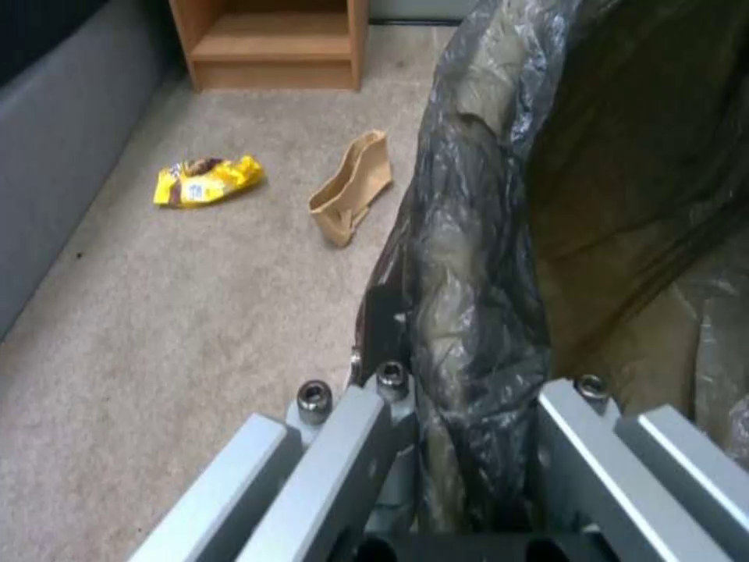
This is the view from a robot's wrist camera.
approx. length of the yellow snack wrapper:
7 inches
